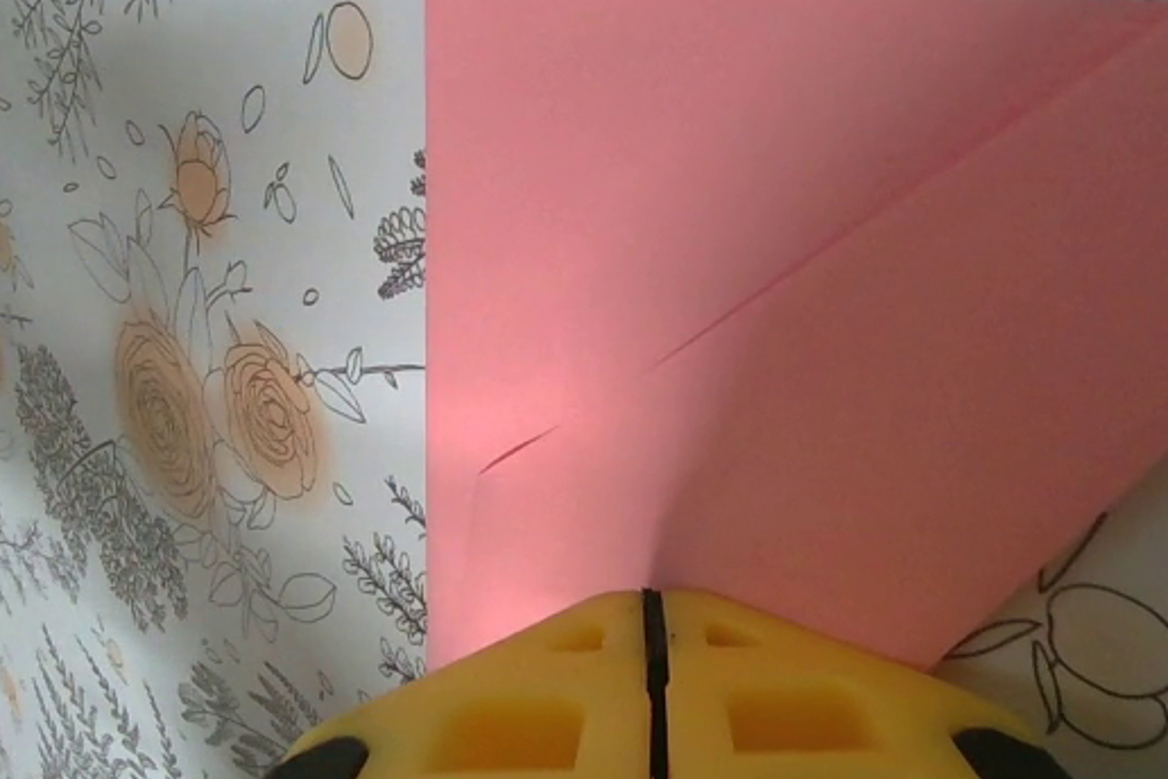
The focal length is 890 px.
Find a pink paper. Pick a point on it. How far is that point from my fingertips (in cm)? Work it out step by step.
Where the fingertips would meet: at (658, 632), depth ≈ 9.3 cm
Pink paper: at (895, 431), depth ≈ 7.2 cm
Ahead = object depth - fingertip depth = 7.2 - 9.3 = -2.1 cm
Right of the fingertips ≈ 1.9 cm
Down from the fingertips ≈ -2.5 cm
Distance = √(ahead² + right² + down²) = √((-2.1)² + 1.9² + (-2.5)²) = 3.8 cm
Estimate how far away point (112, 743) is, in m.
0.236
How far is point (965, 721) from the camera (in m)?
0.064
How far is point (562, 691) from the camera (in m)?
0.070
